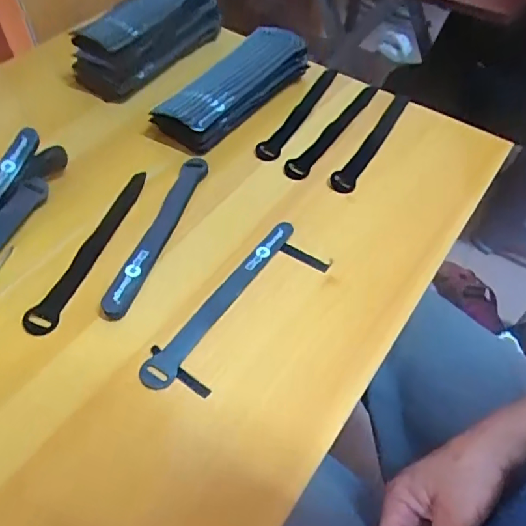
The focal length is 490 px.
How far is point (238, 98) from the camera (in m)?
0.549
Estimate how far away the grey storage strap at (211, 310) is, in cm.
42.9
